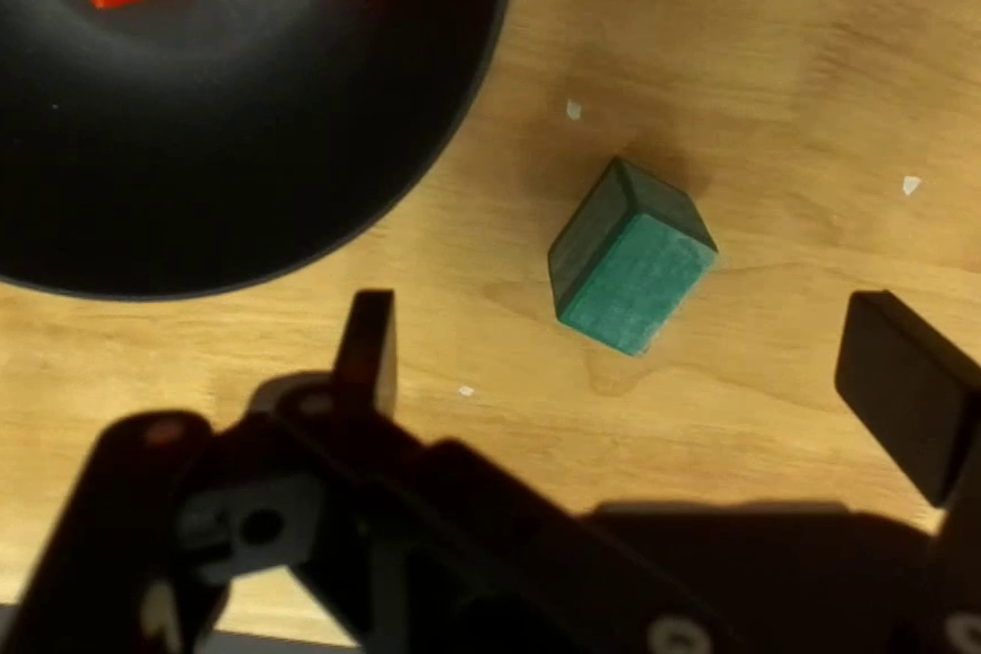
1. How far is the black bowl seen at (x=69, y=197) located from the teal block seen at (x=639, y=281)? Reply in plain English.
My estimate is 0.15 m.
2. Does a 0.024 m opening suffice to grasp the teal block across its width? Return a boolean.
False
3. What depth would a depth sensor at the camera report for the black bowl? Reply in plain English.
It's roughly 0.21 m from the lens.
